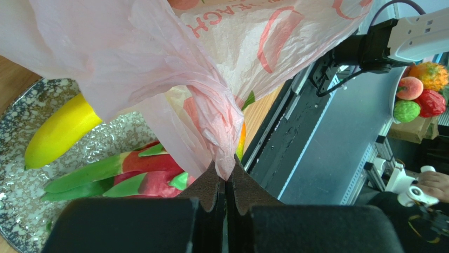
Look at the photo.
**Question:** If the left and right halves of the photo were swapped, would the yellow fruit located at 74,119 end up in the left half?
**Answer:** no

**Question:** Suppose the yellow fruit located at 74,119 were carried across to the other side of the gripper. Would the gripper then be to the right of it, as the camera sees it?
**Answer:** no

